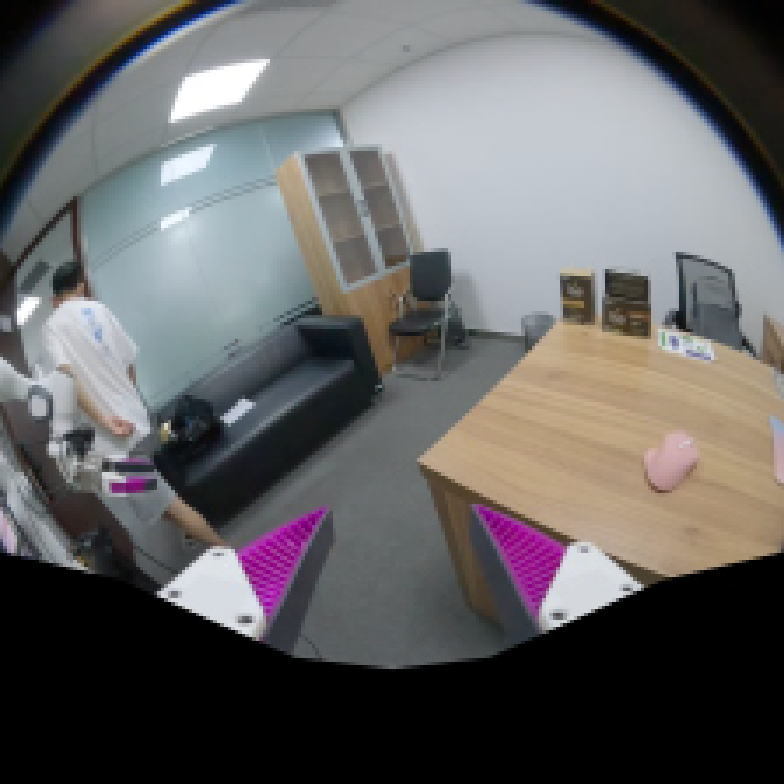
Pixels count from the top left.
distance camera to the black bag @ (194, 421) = 144.1 cm
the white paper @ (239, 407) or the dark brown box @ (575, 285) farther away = The white paper
